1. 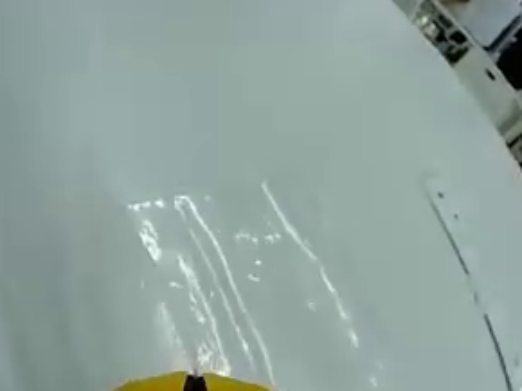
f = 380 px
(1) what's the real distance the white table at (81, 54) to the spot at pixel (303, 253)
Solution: Roughly 9.1 in
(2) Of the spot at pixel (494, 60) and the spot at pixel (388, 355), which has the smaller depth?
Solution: The spot at pixel (388, 355)
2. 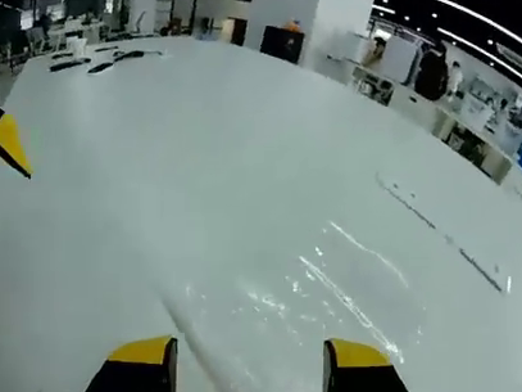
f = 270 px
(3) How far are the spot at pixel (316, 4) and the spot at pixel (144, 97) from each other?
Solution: Roughly 88.3 in
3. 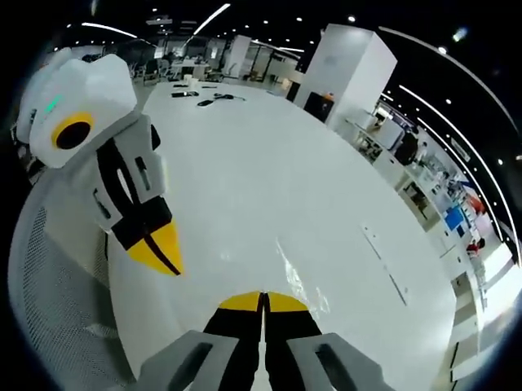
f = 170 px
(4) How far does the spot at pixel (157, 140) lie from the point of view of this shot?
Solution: Roughly 4.8 in
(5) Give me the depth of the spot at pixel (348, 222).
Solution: Roughly 17.1 in
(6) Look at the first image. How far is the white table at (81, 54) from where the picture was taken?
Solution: Roughly 10.4 in
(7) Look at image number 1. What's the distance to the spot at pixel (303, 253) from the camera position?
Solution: Roughly 10.8 in
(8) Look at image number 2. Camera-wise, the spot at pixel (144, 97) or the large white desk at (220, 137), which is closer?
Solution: The large white desk at (220, 137)
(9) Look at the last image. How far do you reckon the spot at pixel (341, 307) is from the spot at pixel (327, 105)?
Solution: Roughly 98.6 in
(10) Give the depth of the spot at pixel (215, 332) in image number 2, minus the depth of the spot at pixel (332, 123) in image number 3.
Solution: -77.0 in
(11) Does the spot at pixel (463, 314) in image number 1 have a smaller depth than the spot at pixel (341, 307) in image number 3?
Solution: Nope
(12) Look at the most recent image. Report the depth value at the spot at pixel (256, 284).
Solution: Roughly 10.1 in
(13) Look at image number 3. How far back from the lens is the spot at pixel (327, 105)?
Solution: Roughly 77.7 in
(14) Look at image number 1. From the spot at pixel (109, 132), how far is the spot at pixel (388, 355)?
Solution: Roughly 10.4 in
